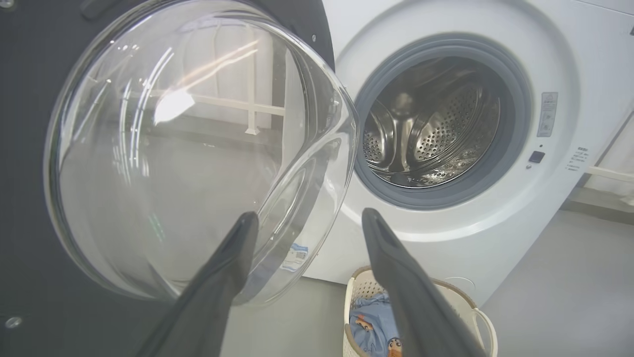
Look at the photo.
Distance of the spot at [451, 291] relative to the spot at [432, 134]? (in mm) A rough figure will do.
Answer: Around 469 millimetres, point to point.
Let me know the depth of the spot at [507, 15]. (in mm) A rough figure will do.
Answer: Close to 355 millimetres.
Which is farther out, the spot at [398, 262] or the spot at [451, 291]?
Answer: That's the spot at [451, 291].
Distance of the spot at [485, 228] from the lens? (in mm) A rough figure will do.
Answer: Roughly 532 millimetres from the viewpoint.
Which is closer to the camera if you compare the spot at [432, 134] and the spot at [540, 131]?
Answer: The spot at [540, 131] sits closer.
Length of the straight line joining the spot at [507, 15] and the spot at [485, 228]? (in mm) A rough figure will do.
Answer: I get 400 millimetres.
